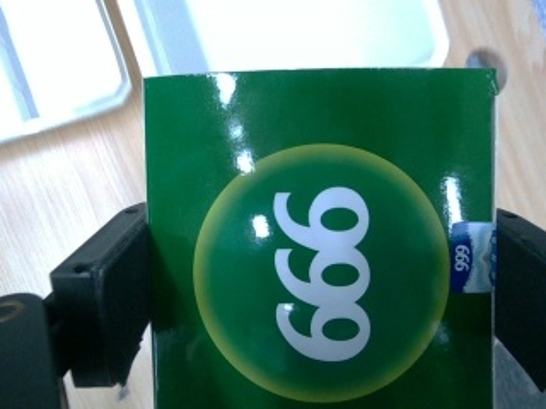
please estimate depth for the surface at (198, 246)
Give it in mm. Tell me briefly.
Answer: Somewhere near 80 mm.
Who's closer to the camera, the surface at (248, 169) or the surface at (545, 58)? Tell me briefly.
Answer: The surface at (248, 169).
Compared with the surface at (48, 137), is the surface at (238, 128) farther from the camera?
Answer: no
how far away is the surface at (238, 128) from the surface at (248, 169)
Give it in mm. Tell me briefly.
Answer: About 9 mm apart.
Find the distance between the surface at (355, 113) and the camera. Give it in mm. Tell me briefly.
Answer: Approximately 77 mm.
